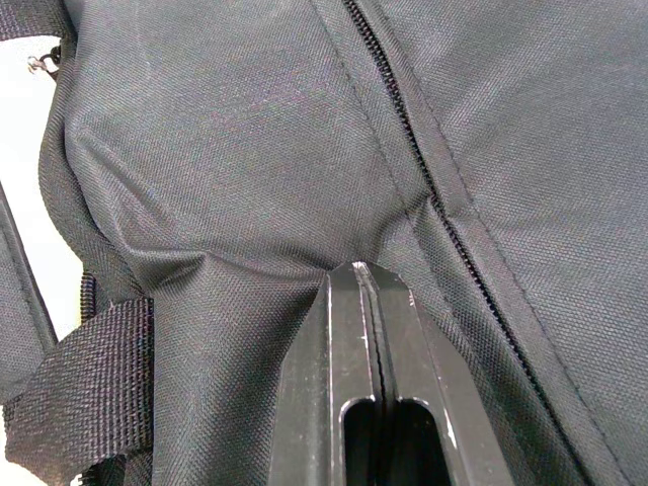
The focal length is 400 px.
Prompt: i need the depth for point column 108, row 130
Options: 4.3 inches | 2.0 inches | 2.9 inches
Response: 4.3 inches

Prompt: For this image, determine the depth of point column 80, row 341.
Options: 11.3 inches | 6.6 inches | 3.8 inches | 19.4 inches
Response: 3.8 inches

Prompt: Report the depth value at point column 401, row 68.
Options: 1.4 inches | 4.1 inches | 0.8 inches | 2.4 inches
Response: 4.1 inches

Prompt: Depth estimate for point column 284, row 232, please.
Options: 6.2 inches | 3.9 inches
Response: 3.9 inches

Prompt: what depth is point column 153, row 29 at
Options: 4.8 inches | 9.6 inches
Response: 4.8 inches

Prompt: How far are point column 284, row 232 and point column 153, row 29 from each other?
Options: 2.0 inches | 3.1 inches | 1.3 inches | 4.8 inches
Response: 3.1 inches

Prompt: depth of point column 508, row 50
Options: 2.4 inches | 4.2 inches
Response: 4.2 inches

